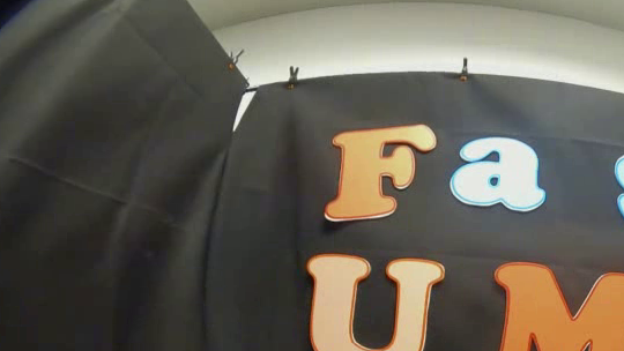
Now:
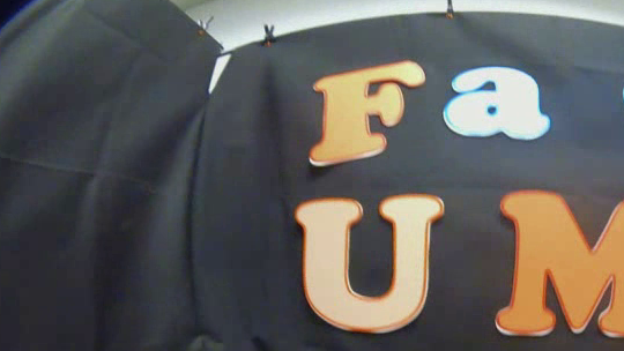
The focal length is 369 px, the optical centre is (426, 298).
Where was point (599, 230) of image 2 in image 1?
[580, 299]
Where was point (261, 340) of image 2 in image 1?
out of view
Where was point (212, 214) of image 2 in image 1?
[227, 253]
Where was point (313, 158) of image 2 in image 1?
[328, 214]
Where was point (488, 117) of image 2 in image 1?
[490, 187]
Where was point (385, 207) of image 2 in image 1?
[391, 268]
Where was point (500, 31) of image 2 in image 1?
[509, 98]
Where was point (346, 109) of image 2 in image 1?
[361, 167]
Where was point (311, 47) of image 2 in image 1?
[333, 98]
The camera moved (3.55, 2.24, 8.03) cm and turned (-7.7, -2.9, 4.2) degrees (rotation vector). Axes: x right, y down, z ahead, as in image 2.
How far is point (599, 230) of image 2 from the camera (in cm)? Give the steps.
Same point in image 1: (580, 299)
Lens distortion: too large to triangulate
Depth by eye ≈ 62.8 cm
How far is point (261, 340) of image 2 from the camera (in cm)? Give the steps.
Same point in image 1: out of view, so can't triangulate
Depth by eye ≈ 78.2 cm
